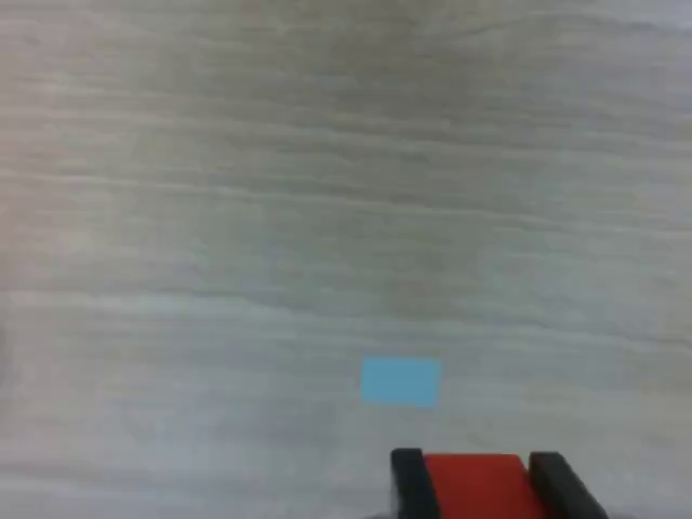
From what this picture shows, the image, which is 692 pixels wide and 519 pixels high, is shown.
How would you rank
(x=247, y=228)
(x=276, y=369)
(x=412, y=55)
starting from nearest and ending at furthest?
(x=412, y=55) → (x=247, y=228) → (x=276, y=369)

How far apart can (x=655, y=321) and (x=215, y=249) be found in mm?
149

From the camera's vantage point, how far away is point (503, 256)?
0.709ft

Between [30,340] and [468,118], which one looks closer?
[468,118]

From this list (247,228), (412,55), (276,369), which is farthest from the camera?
(276,369)

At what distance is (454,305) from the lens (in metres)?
0.223

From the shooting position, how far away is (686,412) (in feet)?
0.776

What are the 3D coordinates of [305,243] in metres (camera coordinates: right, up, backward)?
(-0.013, 0.006, -0.217)

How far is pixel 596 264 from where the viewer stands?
216mm

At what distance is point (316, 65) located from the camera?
19.5 centimetres

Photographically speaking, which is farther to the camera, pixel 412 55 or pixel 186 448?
pixel 186 448

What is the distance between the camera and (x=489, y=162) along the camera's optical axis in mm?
204

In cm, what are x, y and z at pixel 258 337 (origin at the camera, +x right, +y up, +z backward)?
(-3.0, -2.7, -23.1)

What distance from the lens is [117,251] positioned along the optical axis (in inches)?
8.65

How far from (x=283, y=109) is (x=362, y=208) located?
0.129ft

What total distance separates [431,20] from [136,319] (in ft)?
0.450

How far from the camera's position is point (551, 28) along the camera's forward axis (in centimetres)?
18.9

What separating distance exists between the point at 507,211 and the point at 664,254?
0.173 feet

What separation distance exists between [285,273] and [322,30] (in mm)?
77

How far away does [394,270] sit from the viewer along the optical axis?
0.219 m

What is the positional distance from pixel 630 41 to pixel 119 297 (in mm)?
179

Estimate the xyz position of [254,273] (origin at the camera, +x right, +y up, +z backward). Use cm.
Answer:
(-3.0, -0.4, -22.1)

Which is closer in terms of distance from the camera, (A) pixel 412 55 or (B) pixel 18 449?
(A) pixel 412 55
